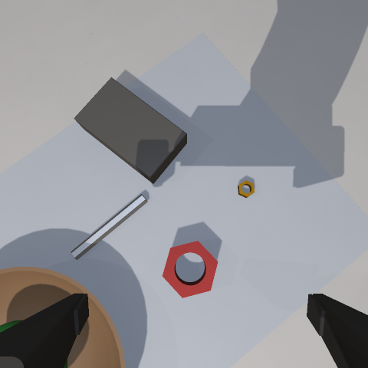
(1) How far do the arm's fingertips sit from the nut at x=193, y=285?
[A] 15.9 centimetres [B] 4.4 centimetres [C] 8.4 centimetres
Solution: C
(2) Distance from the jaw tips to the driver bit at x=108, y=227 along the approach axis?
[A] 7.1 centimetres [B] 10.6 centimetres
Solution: B
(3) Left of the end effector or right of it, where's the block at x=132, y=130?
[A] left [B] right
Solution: A
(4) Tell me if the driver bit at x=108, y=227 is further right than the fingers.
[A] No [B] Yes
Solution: A
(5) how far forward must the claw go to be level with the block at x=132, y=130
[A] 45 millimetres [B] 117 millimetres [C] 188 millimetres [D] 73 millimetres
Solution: B
